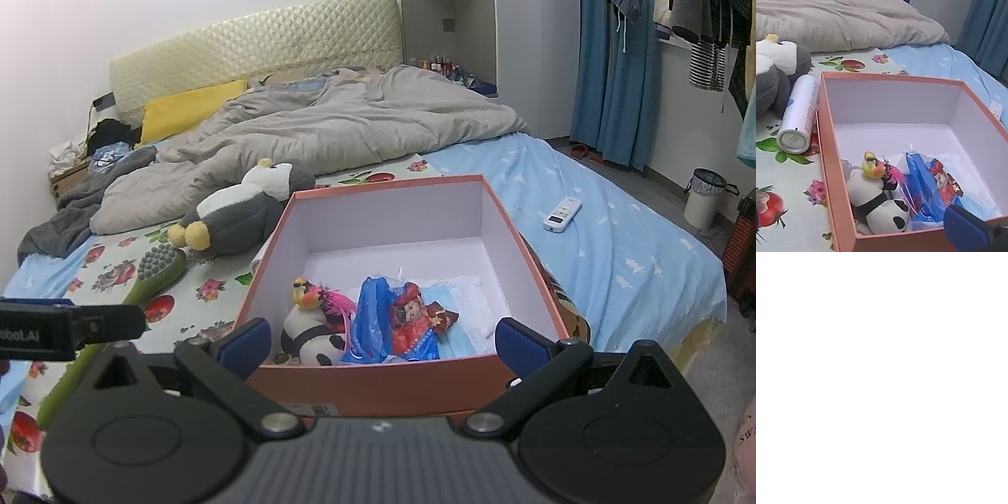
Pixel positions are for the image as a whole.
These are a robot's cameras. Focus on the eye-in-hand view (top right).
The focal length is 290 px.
### Find the true width of the white spray can located at <799, 114>.
56 mm

### When you look at this picture and think about how far things are from the camera, which would you say is nearer, the panda plush located at <883, 206> or the grey duvet located at <760, 14>?
The panda plush

### Distance from camera: which is greater, the white spray can located at <799, 114> or the small yellow bird toy located at <873, 164>?
The white spray can

